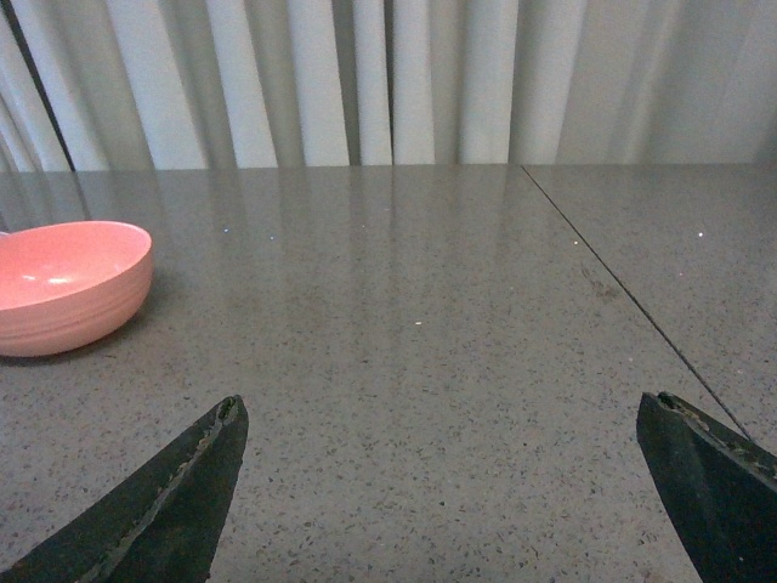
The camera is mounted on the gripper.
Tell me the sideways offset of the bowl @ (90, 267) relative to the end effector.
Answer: Left: 24.4 cm.
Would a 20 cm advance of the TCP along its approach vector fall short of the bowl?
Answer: Yes.
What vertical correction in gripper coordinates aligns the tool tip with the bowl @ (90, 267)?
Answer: Down: 9.9 cm.
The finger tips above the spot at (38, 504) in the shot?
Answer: Yes.
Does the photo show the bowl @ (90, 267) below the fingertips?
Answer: No.
